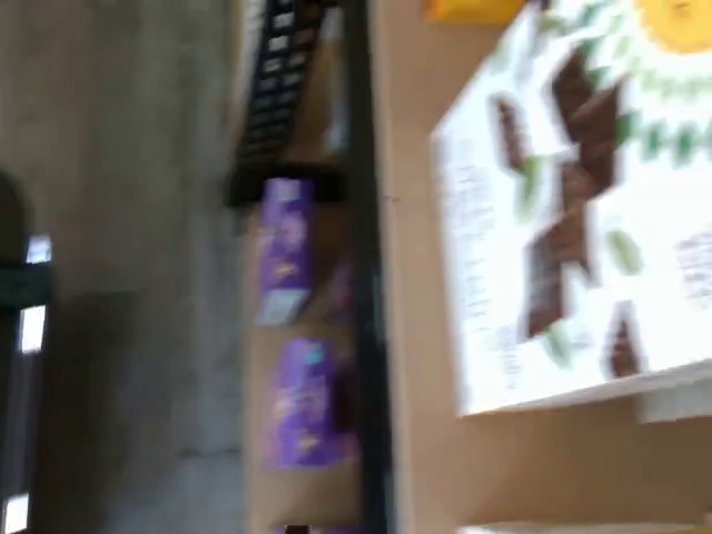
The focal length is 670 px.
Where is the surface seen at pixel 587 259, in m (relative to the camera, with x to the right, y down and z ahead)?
(0.070, -0.006, 0.211)

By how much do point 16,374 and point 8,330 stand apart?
0.04m

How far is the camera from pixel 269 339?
0.98 metres

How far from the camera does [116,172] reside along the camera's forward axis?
42.35 inches

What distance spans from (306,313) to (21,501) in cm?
45.8

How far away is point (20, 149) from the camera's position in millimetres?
1049

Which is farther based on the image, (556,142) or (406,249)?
(406,249)

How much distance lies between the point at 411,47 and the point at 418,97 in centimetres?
3.0

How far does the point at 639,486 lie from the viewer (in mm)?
321

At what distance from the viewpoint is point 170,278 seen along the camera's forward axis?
104.8 cm

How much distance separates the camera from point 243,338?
1050 millimetres

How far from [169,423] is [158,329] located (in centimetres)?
14.1

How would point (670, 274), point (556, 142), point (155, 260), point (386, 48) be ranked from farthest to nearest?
point (155, 260), point (386, 48), point (556, 142), point (670, 274)

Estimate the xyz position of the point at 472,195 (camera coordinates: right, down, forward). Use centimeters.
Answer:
(4.7, -3.7, 29.6)

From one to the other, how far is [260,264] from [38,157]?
43.4 centimetres

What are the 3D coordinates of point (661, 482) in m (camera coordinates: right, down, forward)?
(0.142, 0.097, 0.325)

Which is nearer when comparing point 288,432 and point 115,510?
point 288,432

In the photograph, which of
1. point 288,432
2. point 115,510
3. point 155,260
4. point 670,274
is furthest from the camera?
point 155,260

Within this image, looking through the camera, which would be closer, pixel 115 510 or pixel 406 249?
pixel 406 249

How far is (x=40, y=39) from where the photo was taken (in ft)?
3.65

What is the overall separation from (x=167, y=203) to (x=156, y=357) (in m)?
0.25

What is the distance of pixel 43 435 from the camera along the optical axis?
94.0 cm

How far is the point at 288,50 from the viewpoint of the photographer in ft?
2.32
